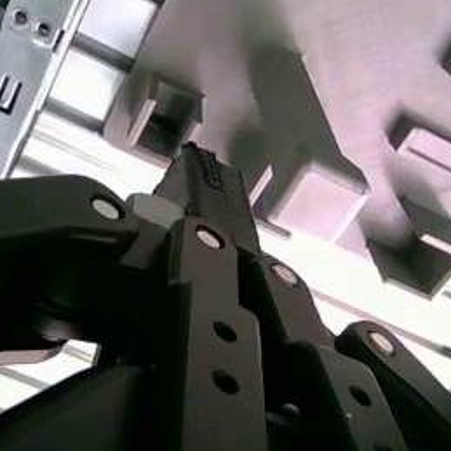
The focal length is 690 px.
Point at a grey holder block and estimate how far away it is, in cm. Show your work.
Position in the image: (422, 265)
Endpoints: (393, 282), (444, 216)
Apparent span = √((444 - 393)² + (282 - 216)²) = 83 px
Actual span ≈ 4.7 cm
Distance from the camera = focal length × actual span / apparent span = 690 × 4.7 / 83 = 39.1 cm
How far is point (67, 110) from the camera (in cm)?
38.3
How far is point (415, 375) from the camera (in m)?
0.115
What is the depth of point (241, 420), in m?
0.079
